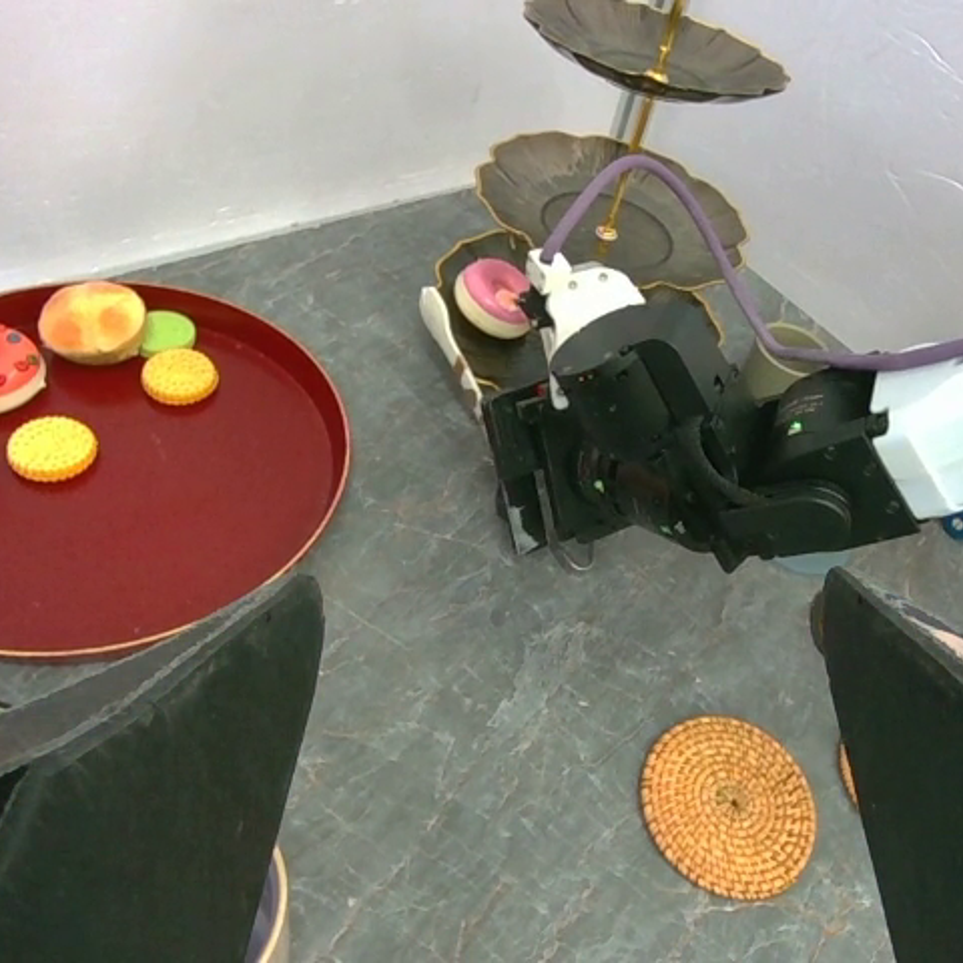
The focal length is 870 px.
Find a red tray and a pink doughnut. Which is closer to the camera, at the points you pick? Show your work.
Red tray: at (89, 562), depth ~ 50.0 cm
Pink doughnut: at (492, 281), depth ~ 68.4 cm
Depths: 50.0 < 68.4
Closer: red tray
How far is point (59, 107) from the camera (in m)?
0.581
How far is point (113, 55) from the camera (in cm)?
58.3
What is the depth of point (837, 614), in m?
0.140
